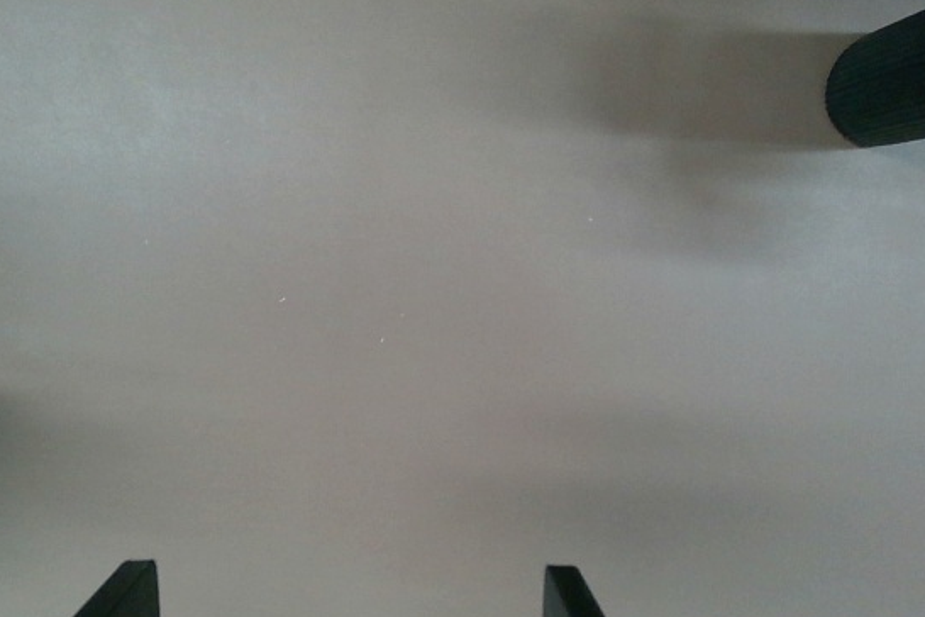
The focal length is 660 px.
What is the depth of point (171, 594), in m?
0.641
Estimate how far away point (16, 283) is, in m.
0.586
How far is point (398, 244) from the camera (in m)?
0.586
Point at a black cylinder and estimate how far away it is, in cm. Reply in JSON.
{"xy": [883, 78], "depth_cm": 49.8}
